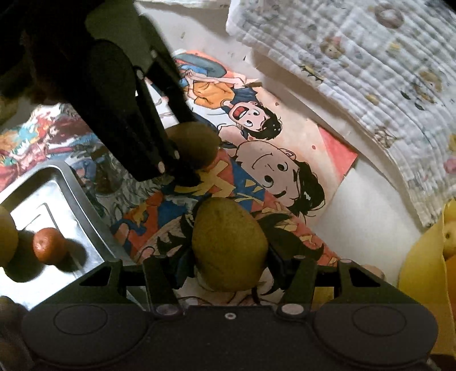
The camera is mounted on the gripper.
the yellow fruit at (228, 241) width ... 4.6 cm
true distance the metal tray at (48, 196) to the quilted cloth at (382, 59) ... 39.8 cm
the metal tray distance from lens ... 16.4 cm
